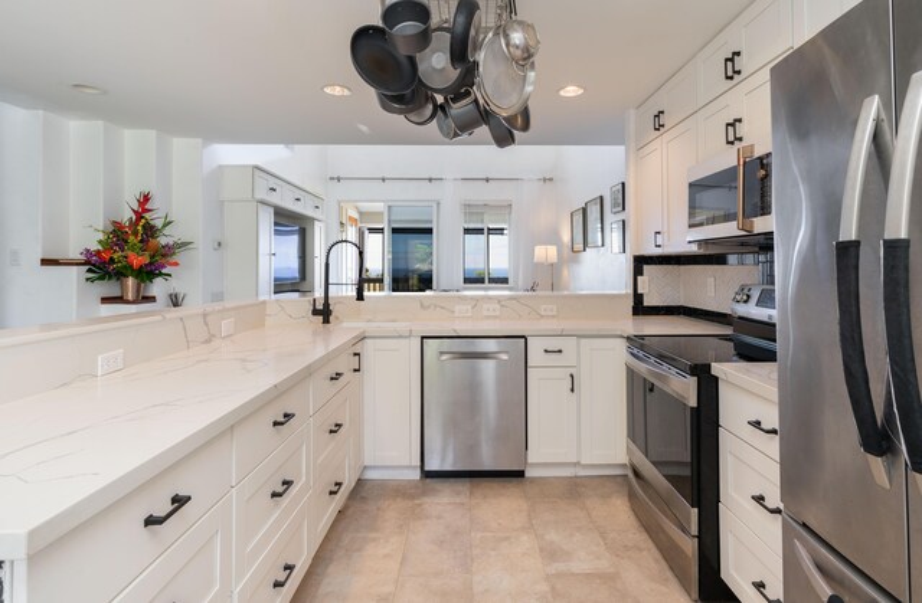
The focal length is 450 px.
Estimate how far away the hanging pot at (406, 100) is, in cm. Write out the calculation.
Edge pixels: (379, 104), (429, 97)
Real size ≈ 21.6 cm
Apparent size = √((429 - 379)² + (104 - 97)²) = 50 px
Depth = focal length · real size / apparent size = 450 · 21.6 / 50 = 194.4 cm
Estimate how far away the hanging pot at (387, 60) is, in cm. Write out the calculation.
Edge pixels: (353, 33), (410, 90)
Real size ≈ 31.0 cm
Apparent size = √((410 - 353)² + (90 - 33)²) = 81 px
Depth = focal length · real size / apparent size = 450 · 31.0 / 81 = 172.2 cm
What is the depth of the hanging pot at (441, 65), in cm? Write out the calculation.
Edge pixels: (433, 31), (466, 85)
Real size ≈ 25.1 cm
Apparent size = √((466 - 433)² + (85 - 31)²) = 63 px
Depth = focal length · real size / apparent size = 450 · 25.1 / 63 = 179.3 cm
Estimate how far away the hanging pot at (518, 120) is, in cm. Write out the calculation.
Edge pixels: (504, 122), (529, 108)
Real size ≈ 13.7 cm
Apparent size = √((529 - 504)² + (122 - 108)²) = 29 px
Depth = focal length · real size / apparent size = 450 · 13.7 / 29 = 212.6 cm
